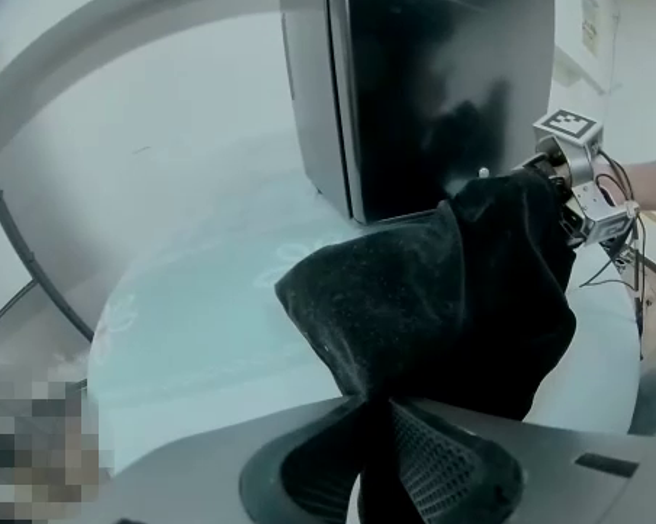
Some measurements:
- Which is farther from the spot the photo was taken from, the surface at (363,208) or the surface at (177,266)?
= surface at (177,266)
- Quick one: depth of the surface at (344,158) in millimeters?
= 256
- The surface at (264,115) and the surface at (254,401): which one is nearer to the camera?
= surface at (254,401)
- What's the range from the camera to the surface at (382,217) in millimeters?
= 290
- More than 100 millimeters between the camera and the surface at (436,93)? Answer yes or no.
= yes
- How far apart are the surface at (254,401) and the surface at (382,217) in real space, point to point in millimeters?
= 263
